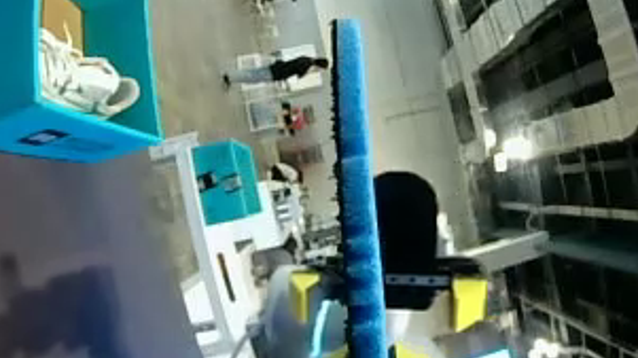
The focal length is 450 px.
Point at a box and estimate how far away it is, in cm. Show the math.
Location: (223, 164)
Edges: (219, 143), (234, 218)
Size in the image = √((234 − 219)² + (218 − 143)²) = 76 px
Actual size ≈ 26.9 cm
Depth = focal length × actual size ÷ size in the image = 450 × 26.9 ÷ 76 = 159.3 cm
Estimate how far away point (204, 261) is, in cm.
142.5
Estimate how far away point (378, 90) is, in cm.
882.4
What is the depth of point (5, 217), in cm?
38.3
